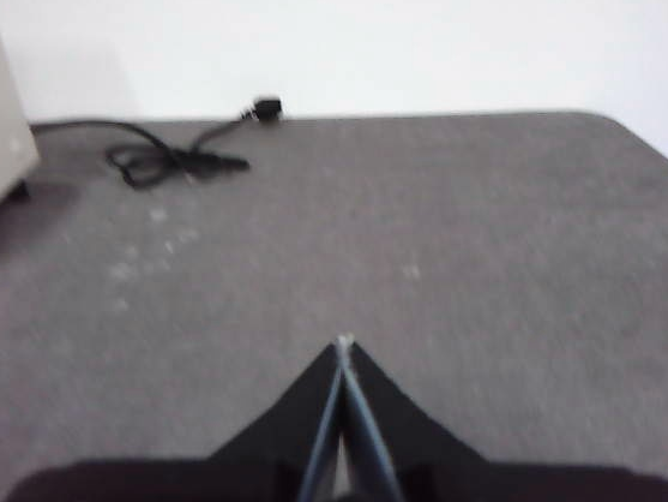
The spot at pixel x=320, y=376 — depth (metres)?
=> That's 0.107 m.
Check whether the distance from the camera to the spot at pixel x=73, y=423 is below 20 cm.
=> no
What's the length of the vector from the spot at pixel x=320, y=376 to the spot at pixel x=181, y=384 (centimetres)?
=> Estimated: 25.7 cm.
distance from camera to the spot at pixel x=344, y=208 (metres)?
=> It's 0.535 m away.
